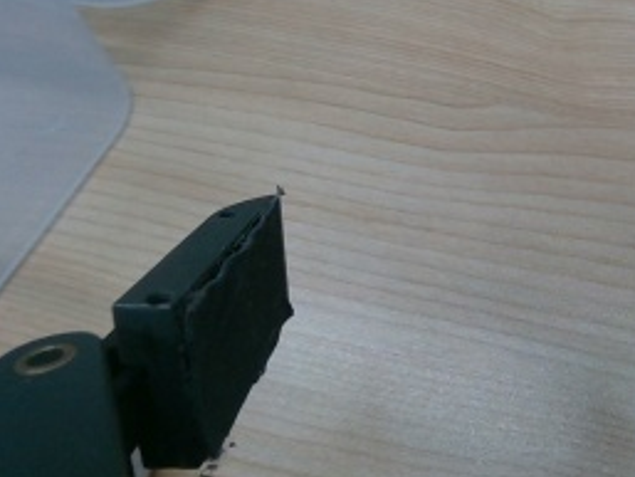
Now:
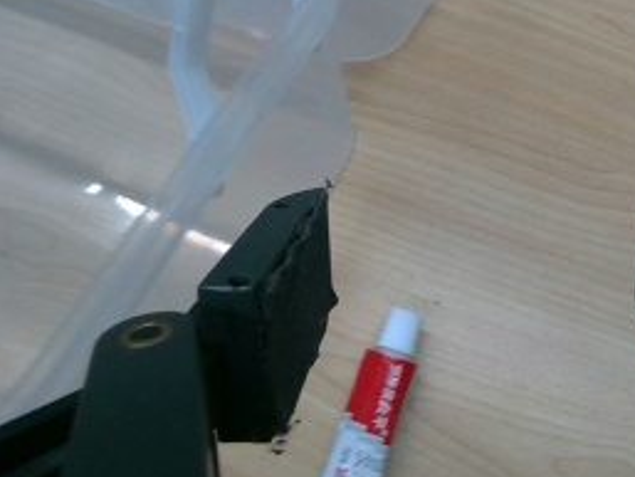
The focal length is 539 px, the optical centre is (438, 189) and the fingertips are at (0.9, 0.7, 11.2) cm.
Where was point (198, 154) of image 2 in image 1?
out of view
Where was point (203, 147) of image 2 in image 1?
out of view
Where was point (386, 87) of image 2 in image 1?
[183, 44]
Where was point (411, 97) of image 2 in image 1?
[213, 51]
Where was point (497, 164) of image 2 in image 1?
[326, 116]
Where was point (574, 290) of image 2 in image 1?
[432, 270]
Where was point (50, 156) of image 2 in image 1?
out of view
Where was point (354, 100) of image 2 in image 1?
[137, 63]
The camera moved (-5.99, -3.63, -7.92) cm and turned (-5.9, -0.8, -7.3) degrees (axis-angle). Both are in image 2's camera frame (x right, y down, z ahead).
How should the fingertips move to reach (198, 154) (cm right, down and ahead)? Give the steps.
Same point in image 1: out of view, so can't triangulate
Estimated depth ≈ 14.5 cm
Right of the camera = (x − centre x) × depth / focal length = (198 − 438) × 14.5 / 539 = -6.5 cm
Down from the camera = (y − centre y) × depth / focal length = (154 − 189) × 14.5 / 539 = -0.9 cm
From the fingertips = (right, down, depth) − fingertips = (-6.5, -0.9, 14.5) − (0.9, 0.7, 11.2) = (-7.4, -1.6, 3.3) cm
If I closed now, would that point be between the fingertips? no
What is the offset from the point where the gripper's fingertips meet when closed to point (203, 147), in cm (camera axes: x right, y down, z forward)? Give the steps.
Same point in image 1: out of view, so can't triangulate
Estimated depth ≈ 14.6 cm
Right of the camera = (x − centre x) × depth / focal length = (203 − 438) × 14.6 / 539 = -6.4 cm
Down from the camera = (y − centre y) × depth / focal length = (147 − 189) × 14.6 / 539 = -1.1 cm
From the fingertips = (right, down, depth) − fingertips = (-6.4, -1.1, 14.6) − (0.9, 0.7, 11.2) = (-7.3, -1.8, 3.4) cm
If I closed now, would that point be between the fingertips? no
